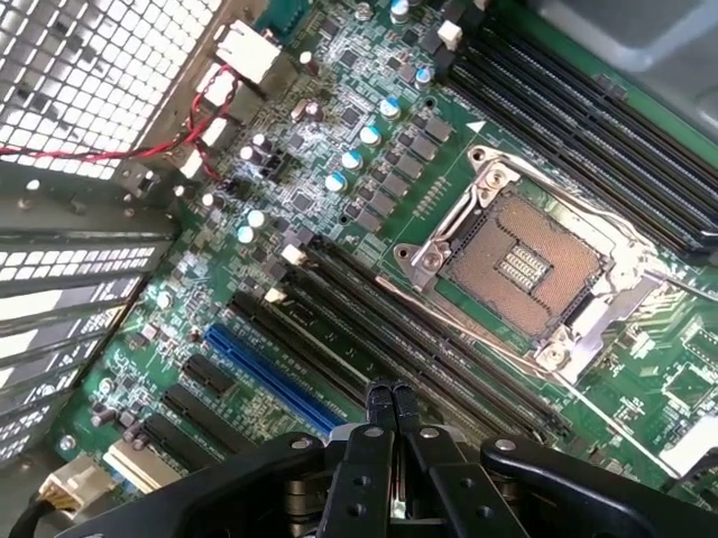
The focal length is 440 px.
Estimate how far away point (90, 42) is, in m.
0.135
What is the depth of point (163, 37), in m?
0.159
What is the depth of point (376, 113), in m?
0.206
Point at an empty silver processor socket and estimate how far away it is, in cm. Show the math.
Location: (522, 263)
Opposite edges: (472, 228), (577, 305)
Size in pixels = sqrt((577 - 472)^2 + (305 - 228)^2) = 130 px
True size: about 5.8 cm
Depth = focal length * true size / size in pixels = 440 * 5.8 / 130 = 19.6 cm
